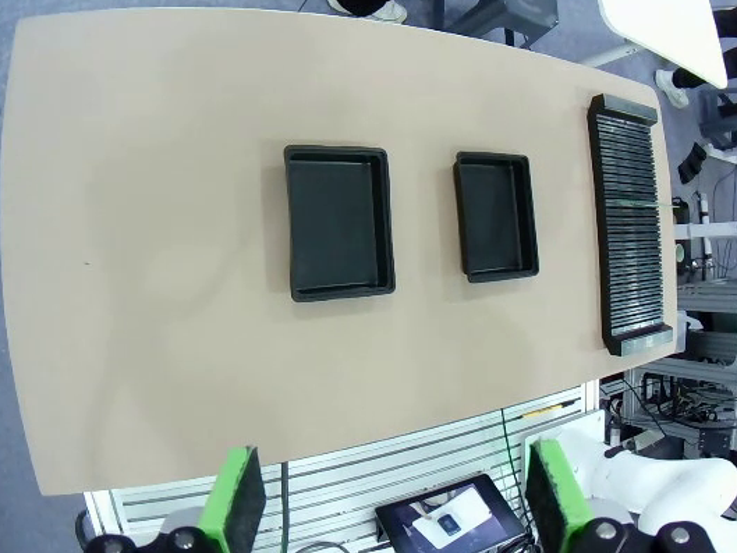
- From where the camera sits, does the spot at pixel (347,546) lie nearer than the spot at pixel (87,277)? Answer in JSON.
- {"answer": false}
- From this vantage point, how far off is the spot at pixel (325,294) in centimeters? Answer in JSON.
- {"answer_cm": 61.3}
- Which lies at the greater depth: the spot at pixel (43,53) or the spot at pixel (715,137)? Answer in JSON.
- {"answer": "spot at pixel (715,137)"}
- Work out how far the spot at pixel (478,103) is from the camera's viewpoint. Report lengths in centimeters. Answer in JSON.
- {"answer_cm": 73.9}
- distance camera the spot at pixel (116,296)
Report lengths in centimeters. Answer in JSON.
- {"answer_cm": 53.6}
